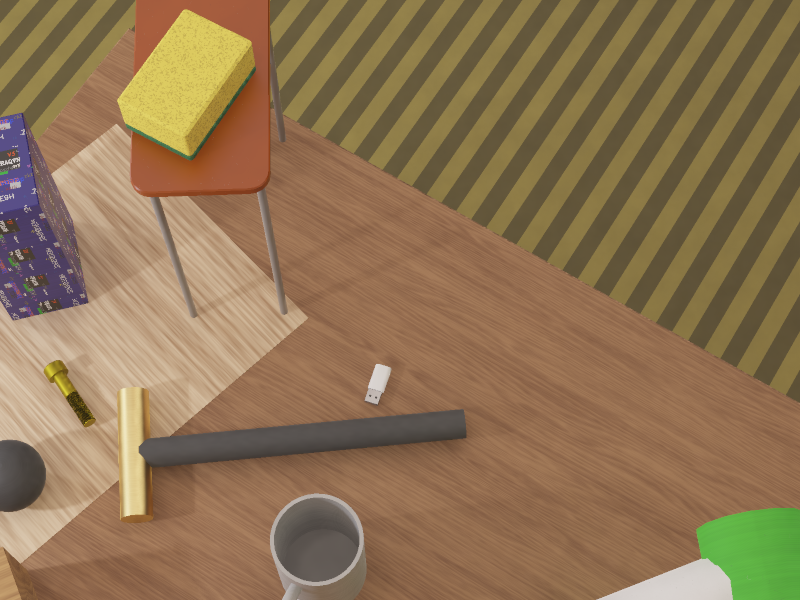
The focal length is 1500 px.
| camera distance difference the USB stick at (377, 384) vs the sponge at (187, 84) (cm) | 24 |
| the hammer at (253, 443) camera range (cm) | 124 |
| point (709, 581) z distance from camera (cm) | 89 |
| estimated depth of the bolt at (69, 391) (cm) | 127 |
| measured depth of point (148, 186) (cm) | 105 |
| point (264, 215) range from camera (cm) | 113 |
